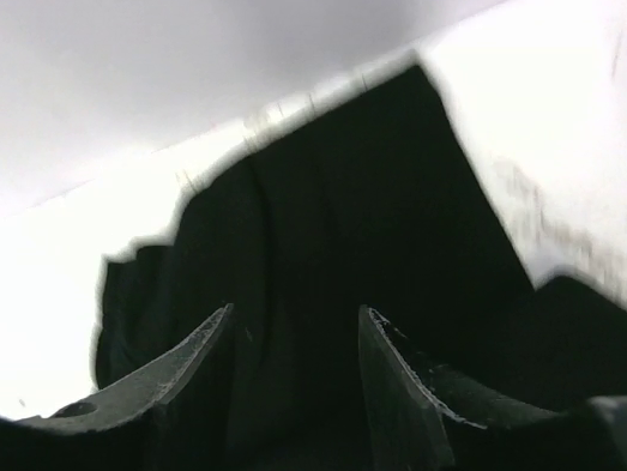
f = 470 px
> Report the depth value at pixel (x=168, y=409). Give it in m. Leave out the unit.
0.075
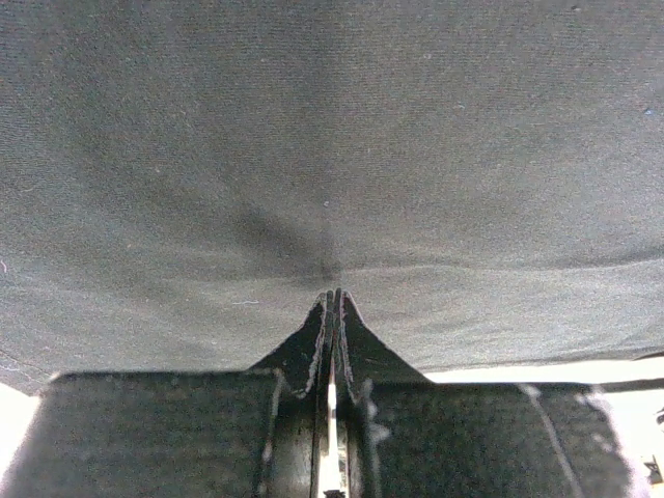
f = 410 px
> Report the depth value at pixel (x=641, y=216). Give it in m. Leave out the unit.
0.137
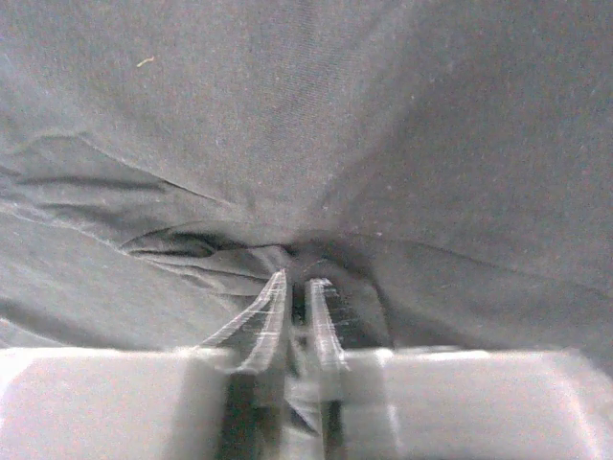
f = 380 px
> Report the depth value at pixel (x=445, y=307). Give it in m. Leave out the unit.
0.147
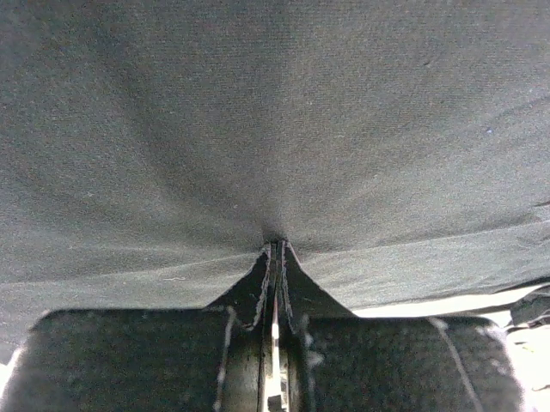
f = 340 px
> Report the depth value at pixel (x=406, y=229). Give it in m. Leave out the unit.
0.154
